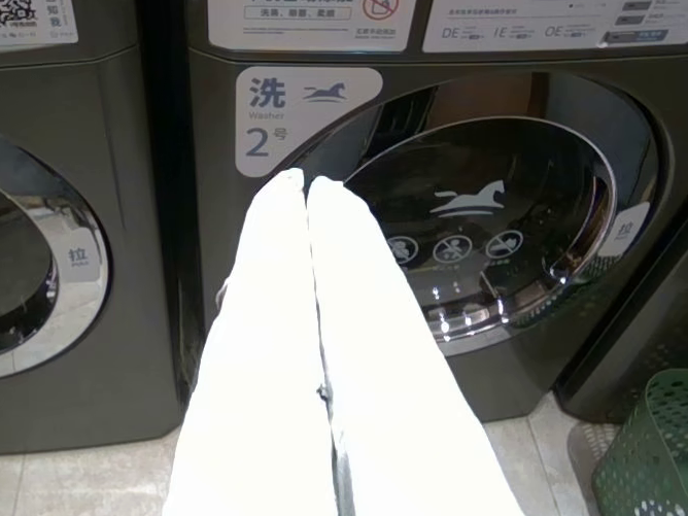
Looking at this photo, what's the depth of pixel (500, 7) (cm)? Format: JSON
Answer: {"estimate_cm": 66.0}
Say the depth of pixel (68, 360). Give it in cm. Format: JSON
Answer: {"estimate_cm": 102.2}
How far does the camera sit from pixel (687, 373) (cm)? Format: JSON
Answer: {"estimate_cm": 119.0}
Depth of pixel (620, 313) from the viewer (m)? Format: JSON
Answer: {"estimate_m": 1.228}
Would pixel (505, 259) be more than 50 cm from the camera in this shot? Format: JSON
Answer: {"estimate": true}
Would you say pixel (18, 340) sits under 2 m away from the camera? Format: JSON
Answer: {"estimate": true}
